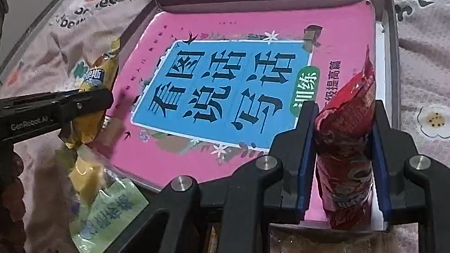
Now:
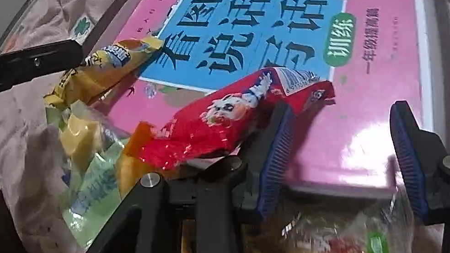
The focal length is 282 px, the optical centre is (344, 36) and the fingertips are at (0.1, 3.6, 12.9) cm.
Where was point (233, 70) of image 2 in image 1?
[214, 119]
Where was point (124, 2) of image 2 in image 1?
[118, 52]
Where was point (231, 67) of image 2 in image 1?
[211, 117]
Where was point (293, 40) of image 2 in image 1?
[265, 92]
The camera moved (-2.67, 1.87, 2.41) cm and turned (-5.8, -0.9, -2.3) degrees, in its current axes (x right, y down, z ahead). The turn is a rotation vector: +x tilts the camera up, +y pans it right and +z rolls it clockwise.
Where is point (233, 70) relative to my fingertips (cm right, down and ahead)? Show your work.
Match in image 1: (214, 119)
Lens distortion: too large to triangulate
Depth ≈ 18.8 cm
Right of the camera ≈ -7.8 cm
Down from the camera ≈ 2.4 cm
From the fingertips = (right, down, depth) - fingertips = (-7.8, 2.4, 18.8) - (0.1, 3.6, 12.9) = (-7.9, -1.2, 5.9) cm
Is that point where the fingertips would close? no
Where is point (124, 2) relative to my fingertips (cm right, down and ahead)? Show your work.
Match in image 1: (118, 52)
Lens distortion: too large to triangulate
Depth ≈ 22.8 cm
Right of the camera ≈ -23.2 cm
Down from the camera ≈ -3.6 cm
From the fingertips = (right, down, depth) - fingertips = (-23.2, -3.6, 22.8) - (0.1, 3.6, 12.9) = (-23.3, -7.2, 9.9) cm
Is that point where the fingertips would close? no
